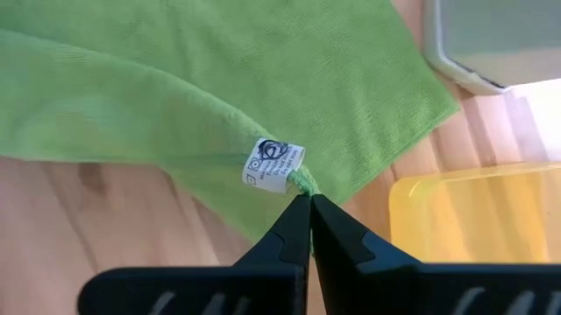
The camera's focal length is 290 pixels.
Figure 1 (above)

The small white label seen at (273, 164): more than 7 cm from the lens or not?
yes

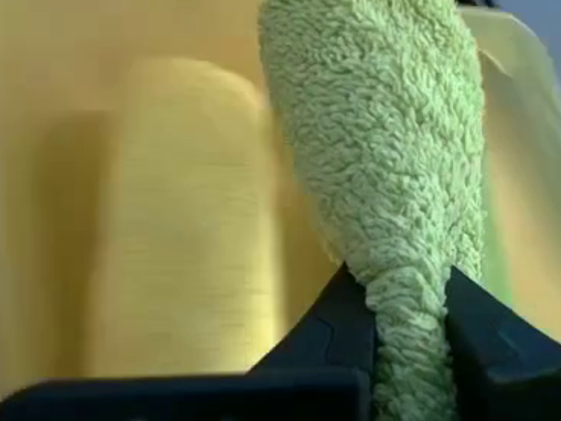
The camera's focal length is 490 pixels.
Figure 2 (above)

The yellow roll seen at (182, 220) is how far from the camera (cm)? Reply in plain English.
The yellow roll seen at (182, 220) appears at a camera distance of 14.1 cm.

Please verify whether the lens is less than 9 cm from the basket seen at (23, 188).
no

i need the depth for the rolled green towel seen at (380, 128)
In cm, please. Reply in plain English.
In this image, the depth of the rolled green towel seen at (380, 128) is roughly 9.2 cm.

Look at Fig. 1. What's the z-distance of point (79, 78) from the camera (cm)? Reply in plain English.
The camera is separated from point (79, 78) by 19.8 cm.

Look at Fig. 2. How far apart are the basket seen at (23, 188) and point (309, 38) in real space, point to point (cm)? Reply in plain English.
Going straight from the basket seen at (23, 188) to point (309, 38) covers 10.1 cm.

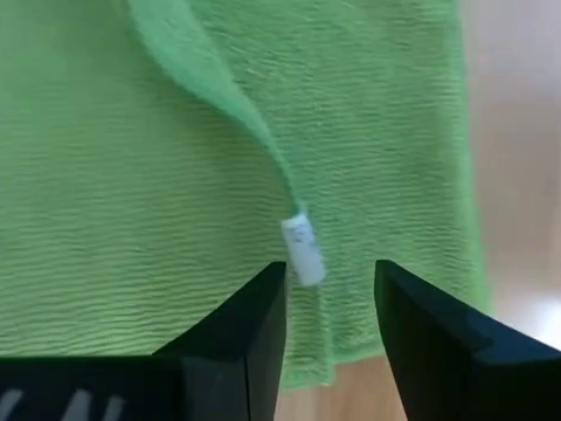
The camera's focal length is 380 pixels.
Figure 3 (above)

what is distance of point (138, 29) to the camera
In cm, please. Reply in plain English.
The distance from the camera to point (138, 29) is 10.5 cm.

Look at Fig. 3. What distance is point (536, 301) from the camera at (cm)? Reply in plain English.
The estimated depth of point (536, 301) from the camera is 13.0 cm.

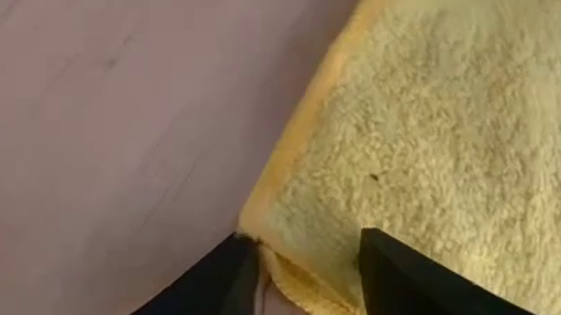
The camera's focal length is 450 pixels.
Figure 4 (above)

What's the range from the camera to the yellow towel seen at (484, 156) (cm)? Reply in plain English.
The depth of the yellow towel seen at (484, 156) is 12.6 cm.

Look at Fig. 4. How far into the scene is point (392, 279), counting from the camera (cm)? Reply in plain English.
From the lens, point (392, 279) is about 8.3 cm away.

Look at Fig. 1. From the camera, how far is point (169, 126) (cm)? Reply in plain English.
Looking through the camera, point (169, 126) is about 20.2 cm away.

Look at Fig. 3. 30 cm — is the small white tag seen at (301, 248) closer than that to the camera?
yes

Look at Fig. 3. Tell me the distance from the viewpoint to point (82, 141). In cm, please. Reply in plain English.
Point (82, 141) is at a depth of 10.6 cm.

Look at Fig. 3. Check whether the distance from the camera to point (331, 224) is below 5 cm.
no

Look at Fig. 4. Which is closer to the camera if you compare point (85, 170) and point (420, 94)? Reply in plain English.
Of the two, point (85, 170) and point (420, 94), the one nearest the camera is point (85, 170).

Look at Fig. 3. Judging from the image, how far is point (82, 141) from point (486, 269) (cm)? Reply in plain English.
Point (82, 141) and point (486, 269) sit about 13.3 cm from each other.

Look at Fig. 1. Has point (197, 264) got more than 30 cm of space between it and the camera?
no

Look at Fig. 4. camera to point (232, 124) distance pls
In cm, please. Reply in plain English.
Along the camera's viewing axis, point (232, 124) is 11.6 cm out.

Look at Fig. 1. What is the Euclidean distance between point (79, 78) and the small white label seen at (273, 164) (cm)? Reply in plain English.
The small white label seen at (273, 164) lies at a distance from point (79, 78) of about 16.7 cm.

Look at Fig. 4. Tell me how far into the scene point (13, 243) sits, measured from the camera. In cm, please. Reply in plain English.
Point (13, 243) lies at roughly 9.7 cm from the camera.

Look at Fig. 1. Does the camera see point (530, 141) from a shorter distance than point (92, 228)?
no

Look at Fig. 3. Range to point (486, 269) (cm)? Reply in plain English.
Looking through the camera, point (486, 269) is about 12.6 cm away.

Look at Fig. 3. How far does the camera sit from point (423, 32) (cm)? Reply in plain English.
Point (423, 32) has a depth from the camera of 11.6 cm.

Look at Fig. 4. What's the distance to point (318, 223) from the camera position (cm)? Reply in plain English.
The image puts point (318, 223) at a depth of 11.0 cm.

